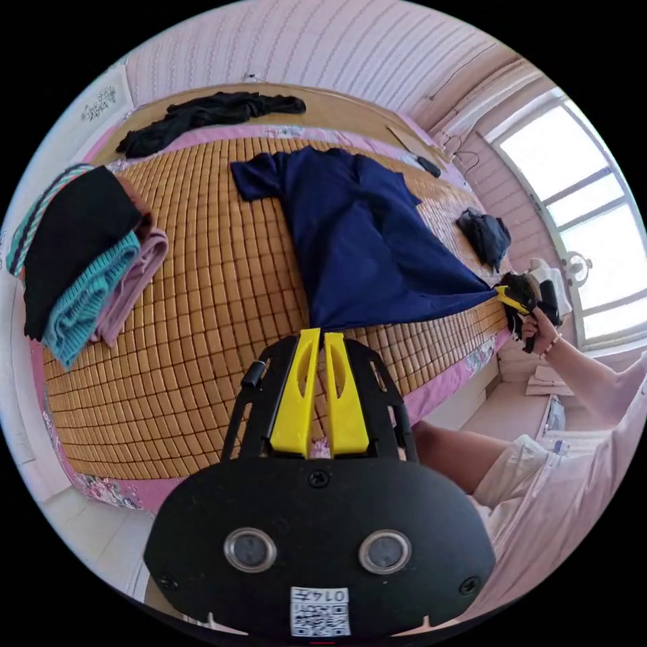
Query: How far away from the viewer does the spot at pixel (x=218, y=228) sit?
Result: 32.5 centimeters
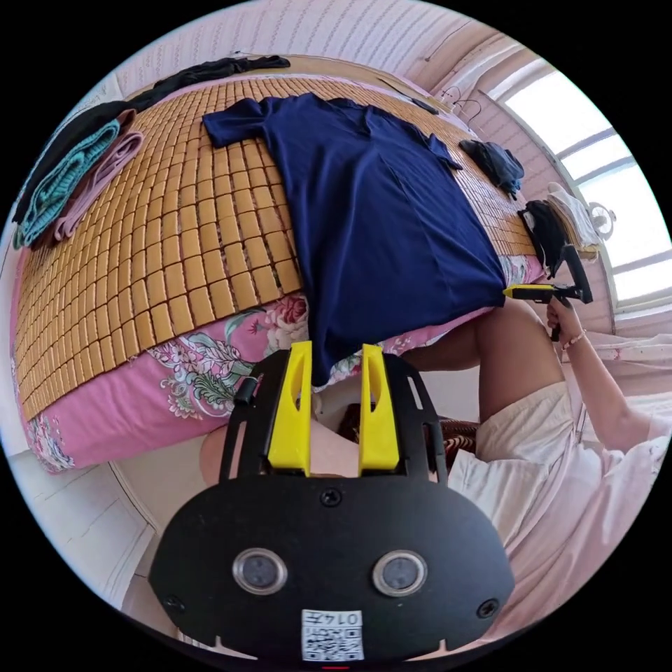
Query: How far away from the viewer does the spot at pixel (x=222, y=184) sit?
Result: 18.4 centimeters
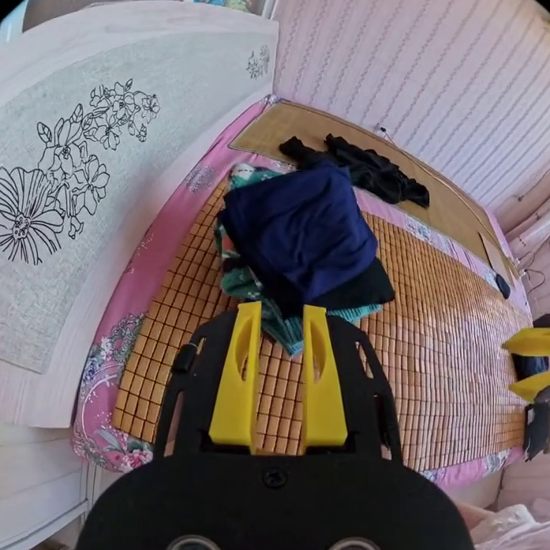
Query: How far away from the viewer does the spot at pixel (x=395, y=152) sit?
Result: 131.3 centimeters
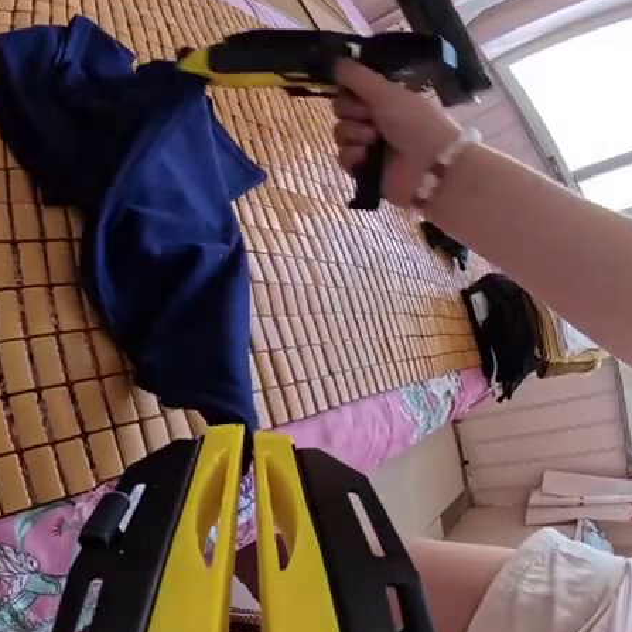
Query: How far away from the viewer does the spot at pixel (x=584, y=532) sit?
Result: 129.9 centimeters
